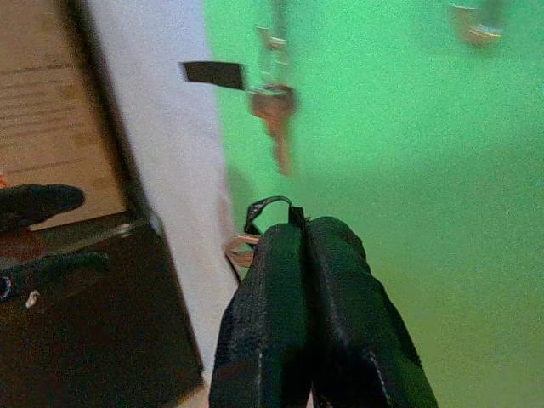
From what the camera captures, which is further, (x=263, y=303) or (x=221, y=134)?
(x=221, y=134)

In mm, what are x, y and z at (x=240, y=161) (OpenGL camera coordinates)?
(-24, 29, -265)

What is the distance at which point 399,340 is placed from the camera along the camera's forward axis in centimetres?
6.0

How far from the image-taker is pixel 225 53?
22.7cm

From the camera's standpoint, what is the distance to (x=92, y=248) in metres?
0.572

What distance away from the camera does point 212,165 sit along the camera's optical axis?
1.043 feet

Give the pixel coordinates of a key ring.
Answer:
(269,206)

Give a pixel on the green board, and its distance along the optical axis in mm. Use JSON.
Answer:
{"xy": [408, 169], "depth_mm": 137}

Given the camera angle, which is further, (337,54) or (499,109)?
(337,54)

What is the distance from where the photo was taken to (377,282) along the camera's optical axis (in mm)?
71

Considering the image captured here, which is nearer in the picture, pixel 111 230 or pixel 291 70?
pixel 291 70

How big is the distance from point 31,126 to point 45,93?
59mm

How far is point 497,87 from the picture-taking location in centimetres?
10.0

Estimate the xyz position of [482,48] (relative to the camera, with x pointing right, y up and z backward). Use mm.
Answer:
(62, 45, -101)

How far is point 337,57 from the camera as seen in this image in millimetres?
149

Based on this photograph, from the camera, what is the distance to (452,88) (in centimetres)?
11.1

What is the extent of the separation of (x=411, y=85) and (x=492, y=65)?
2.8cm

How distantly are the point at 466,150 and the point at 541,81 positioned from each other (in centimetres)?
2.8
